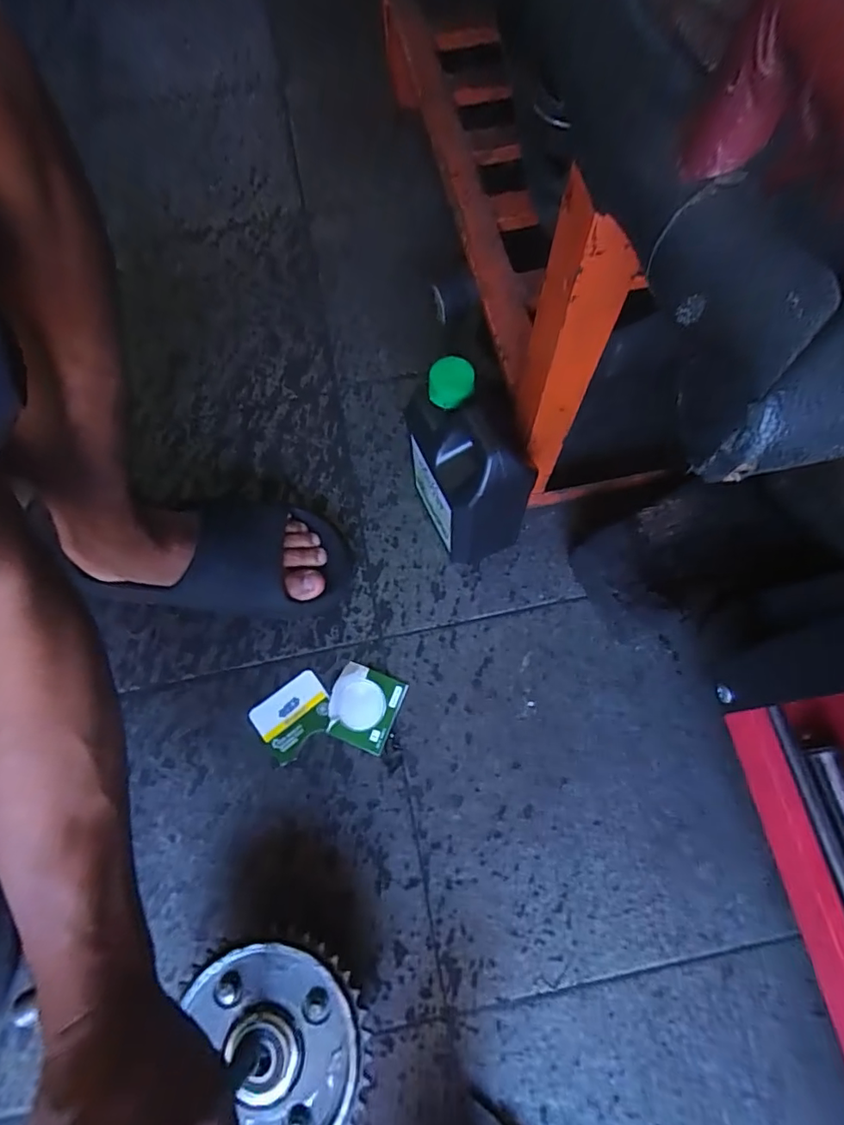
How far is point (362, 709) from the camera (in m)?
0.484
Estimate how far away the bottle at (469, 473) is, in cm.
47.0
